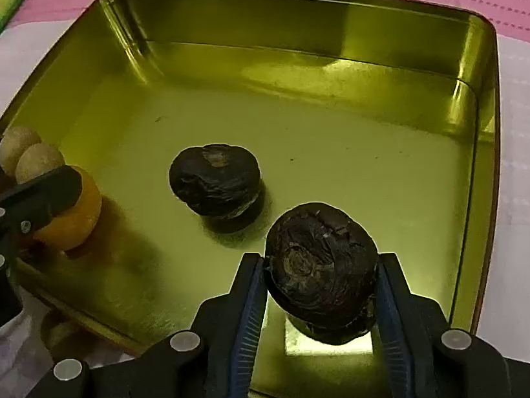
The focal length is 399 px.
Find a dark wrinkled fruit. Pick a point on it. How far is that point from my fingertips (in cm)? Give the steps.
Where the fingertips would meet: pixel (321, 272), depth ≈ 12.9 cm
Dark wrinkled fruit: pixel (321, 264), depth ≈ 10.7 cm
Ahead = object depth − fingertip depth = 10.7 − 12.9 = -2.2 cm
Right of the fingertips ≈ 0.0 cm
Down from the fingertips ≈ -0.9 cm
Distance = √(ahead² + right² + down²) = √((-2.2)² + 0.0² + (-0.9)²) = 2.4 cm
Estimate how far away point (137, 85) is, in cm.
23.3
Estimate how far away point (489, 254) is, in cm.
10.9
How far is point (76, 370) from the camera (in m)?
0.064
